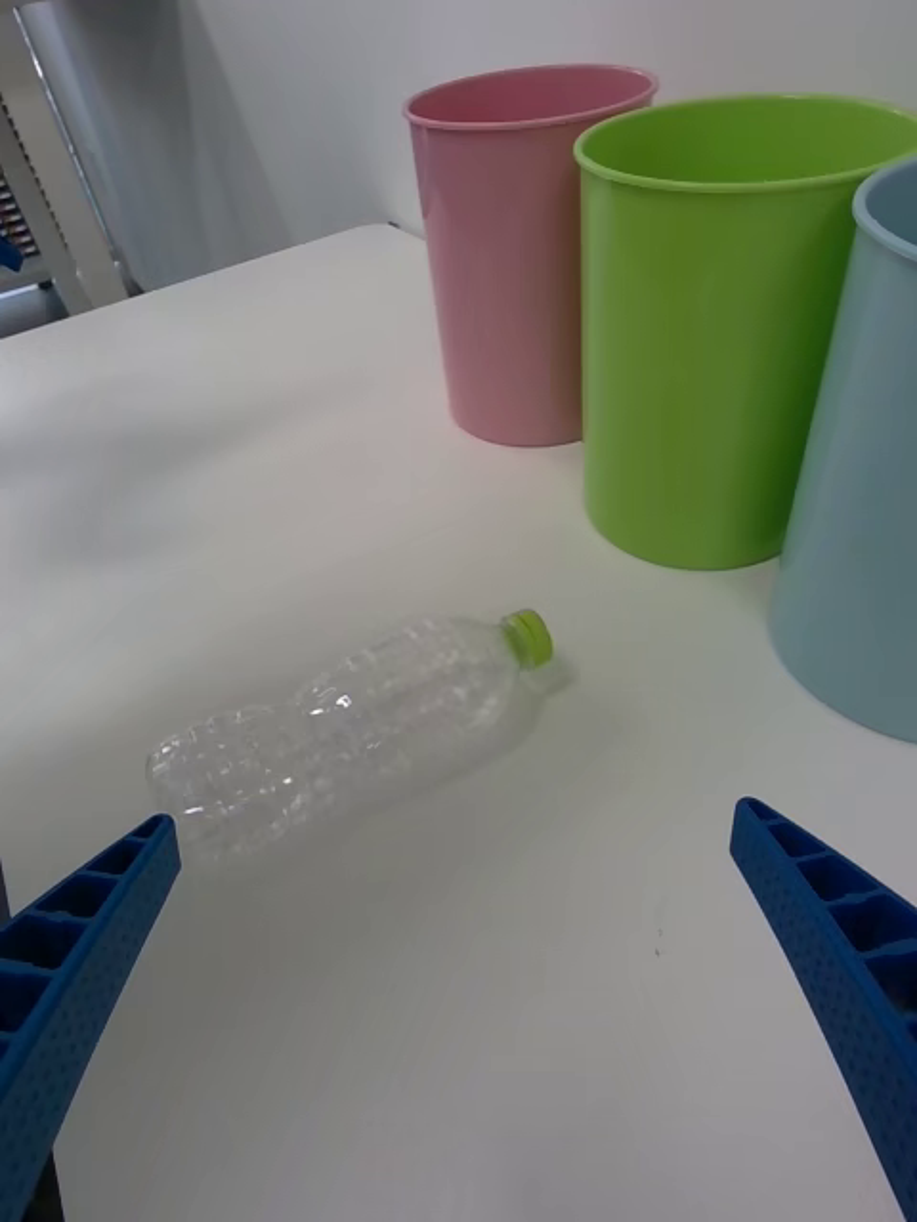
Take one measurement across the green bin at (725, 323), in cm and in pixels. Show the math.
True size ≈ 26.5 cm
Opposite edges: (746, 98), (746, 566)
Apparent size = 566 − 98 = 468 px
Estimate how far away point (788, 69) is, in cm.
48.9
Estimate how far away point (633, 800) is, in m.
0.36
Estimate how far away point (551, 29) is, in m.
0.63
